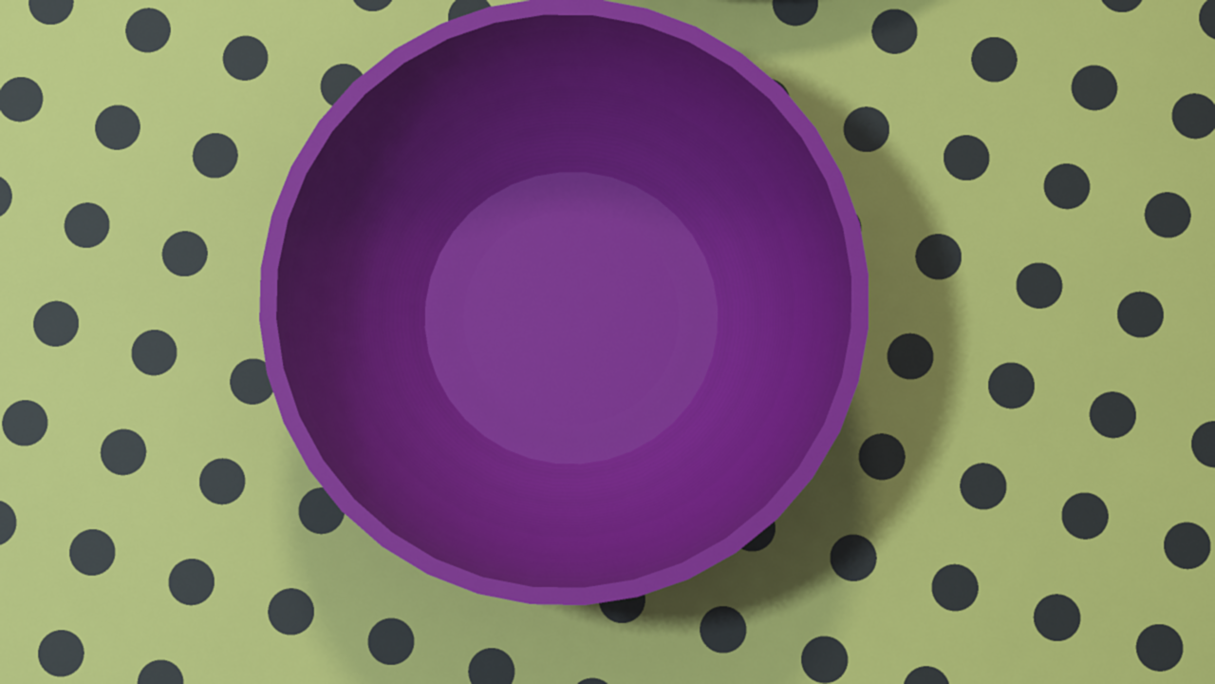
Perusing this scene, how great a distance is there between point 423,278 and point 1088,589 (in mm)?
139

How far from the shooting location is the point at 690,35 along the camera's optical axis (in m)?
0.385

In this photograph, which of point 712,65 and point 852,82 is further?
point 852,82

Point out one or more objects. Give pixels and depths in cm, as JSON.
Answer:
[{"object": "bowl", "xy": [564, 301], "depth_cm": 41.7}]

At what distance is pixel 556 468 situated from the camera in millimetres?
413

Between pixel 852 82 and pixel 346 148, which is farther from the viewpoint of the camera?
pixel 852 82

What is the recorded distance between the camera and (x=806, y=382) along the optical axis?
1.293ft

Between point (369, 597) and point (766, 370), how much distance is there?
8.7cm

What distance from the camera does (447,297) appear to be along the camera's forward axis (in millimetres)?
418

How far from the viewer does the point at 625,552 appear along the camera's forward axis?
0.392 metres

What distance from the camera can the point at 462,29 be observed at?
1.268ft

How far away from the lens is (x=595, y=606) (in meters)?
0.416

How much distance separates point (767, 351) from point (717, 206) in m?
0.029

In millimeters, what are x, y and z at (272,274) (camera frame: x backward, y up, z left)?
(-383, 12, 58)

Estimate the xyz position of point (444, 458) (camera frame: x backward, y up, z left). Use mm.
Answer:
(-408, -22, 30)

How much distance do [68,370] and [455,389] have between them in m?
0.075

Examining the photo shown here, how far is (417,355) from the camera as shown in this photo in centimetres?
41.5
